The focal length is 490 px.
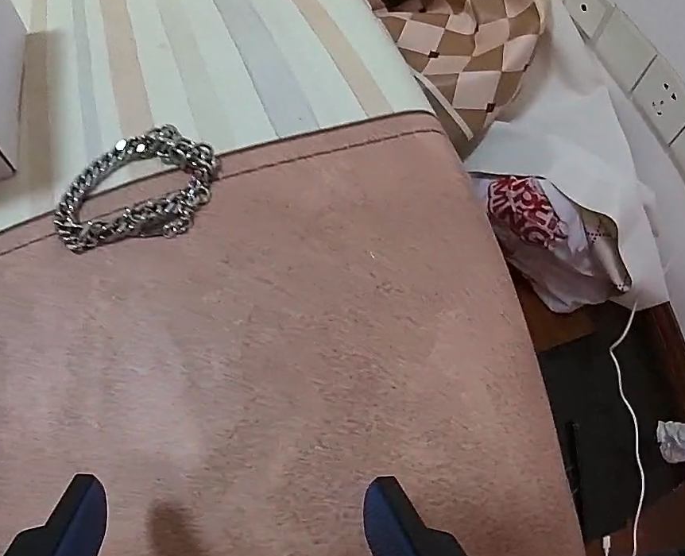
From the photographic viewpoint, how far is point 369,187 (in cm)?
18.2

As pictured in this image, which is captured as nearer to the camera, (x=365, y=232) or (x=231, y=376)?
(x=231, y=376)

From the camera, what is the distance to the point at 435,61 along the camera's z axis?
0.60 m

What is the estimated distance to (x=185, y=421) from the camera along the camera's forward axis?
0.14 metres

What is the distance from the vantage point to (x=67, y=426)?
0.444 ft

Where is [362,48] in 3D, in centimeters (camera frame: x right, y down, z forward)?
(1.4, -10.9, 21.7)

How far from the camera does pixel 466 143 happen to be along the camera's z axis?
0.60 meters

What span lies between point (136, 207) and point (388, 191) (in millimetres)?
94

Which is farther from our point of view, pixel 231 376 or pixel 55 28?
pixel 55 28

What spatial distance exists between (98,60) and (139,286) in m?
0.13

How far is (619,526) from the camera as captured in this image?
528 millimetres

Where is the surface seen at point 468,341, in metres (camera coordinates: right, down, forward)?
(0.043, 0.020, 0.160)

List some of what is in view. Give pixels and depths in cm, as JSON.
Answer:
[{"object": "worktop", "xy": [207, 1], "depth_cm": 22.9}]

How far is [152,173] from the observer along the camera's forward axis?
7.00 inches

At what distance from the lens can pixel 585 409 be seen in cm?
59.1

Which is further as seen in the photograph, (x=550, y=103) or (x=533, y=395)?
(x=550, y=103)

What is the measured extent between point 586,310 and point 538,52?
1.187 ft

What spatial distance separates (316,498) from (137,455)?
0.188 ft
